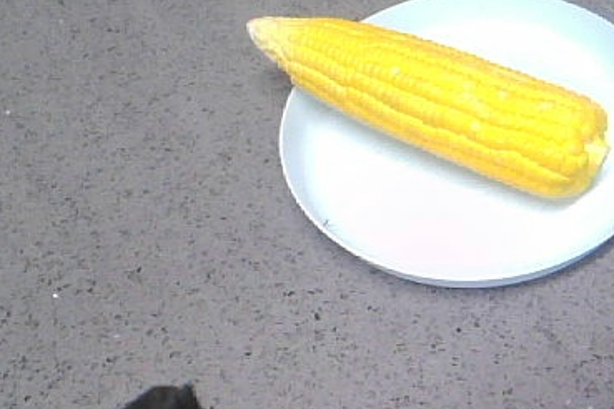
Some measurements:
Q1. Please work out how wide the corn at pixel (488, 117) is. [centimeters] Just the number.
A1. 4

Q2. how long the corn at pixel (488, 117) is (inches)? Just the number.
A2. 7

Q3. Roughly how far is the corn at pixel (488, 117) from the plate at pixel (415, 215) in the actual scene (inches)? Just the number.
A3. 2

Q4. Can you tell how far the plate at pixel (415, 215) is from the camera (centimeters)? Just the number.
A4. 37

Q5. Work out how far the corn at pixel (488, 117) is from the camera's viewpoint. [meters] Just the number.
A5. 0.35

